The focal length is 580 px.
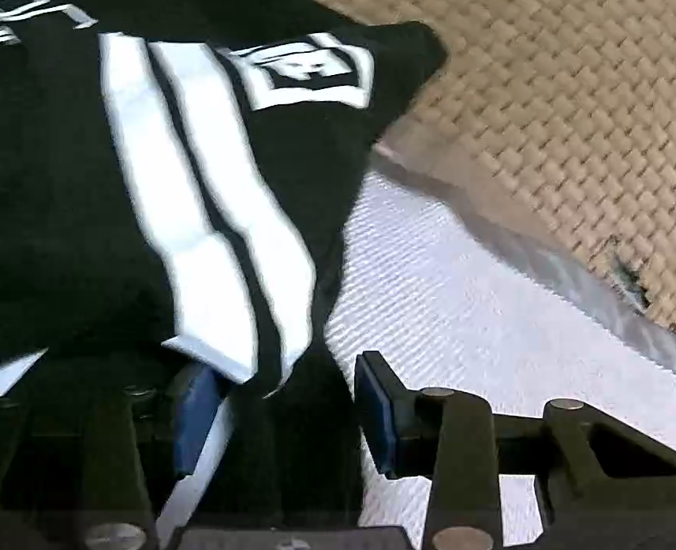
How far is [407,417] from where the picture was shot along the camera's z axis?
102 mm

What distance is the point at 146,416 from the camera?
3.64 inches

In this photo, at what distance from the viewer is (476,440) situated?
3.31 inches

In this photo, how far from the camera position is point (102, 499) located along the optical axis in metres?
0.063

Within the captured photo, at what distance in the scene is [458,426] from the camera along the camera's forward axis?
0.291 ft

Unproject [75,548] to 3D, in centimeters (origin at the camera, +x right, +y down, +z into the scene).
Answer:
(-2.7, 3.0, 5.4)

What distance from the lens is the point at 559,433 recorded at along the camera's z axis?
0.085 metres

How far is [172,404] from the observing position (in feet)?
0.318

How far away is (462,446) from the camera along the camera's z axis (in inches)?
3.25

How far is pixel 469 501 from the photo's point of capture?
67mm

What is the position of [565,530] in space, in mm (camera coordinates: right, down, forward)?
(26, 29, 59)
